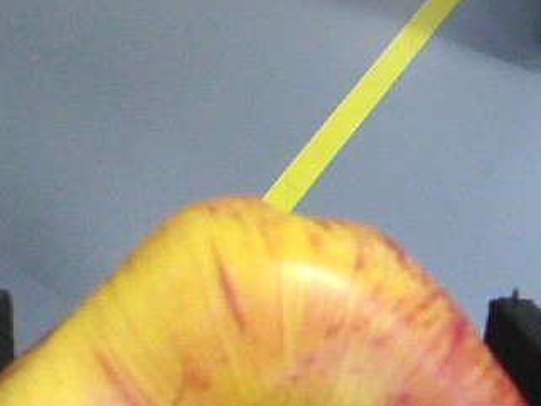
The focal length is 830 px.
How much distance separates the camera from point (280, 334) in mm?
96

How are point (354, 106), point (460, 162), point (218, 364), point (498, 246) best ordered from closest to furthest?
point (218, 364), point (498, 246), point (460, 162), point (354, 106)

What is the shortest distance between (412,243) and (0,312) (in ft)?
3.86

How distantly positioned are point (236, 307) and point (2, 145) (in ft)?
4.85

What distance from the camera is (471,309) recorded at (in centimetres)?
118.6

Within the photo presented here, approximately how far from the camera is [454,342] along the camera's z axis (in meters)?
0.10

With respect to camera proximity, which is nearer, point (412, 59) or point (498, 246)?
point (498, 246)

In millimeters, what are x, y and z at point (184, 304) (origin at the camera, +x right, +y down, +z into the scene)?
(-10, 12, 96)

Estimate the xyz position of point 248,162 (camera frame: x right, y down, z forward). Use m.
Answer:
(-0.037, -0.068, 1.395)

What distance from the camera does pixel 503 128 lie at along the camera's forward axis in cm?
136.6

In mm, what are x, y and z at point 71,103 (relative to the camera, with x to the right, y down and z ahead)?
(-368, -185, 1531)

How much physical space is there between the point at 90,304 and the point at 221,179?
4.206 ft

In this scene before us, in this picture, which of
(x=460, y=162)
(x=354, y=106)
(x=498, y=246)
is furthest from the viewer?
(x=354, y=106)

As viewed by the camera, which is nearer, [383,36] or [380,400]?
[380,400]

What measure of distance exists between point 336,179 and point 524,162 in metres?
0.30

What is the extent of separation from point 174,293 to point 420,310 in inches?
1.15

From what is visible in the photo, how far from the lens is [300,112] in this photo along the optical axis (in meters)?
1.45

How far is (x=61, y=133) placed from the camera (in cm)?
148.9

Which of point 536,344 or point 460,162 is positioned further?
point 460,162

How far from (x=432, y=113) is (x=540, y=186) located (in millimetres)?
218

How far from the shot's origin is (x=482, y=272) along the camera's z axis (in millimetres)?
1221

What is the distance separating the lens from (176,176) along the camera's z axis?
4.590 ft

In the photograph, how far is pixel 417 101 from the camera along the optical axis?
1.42 meters
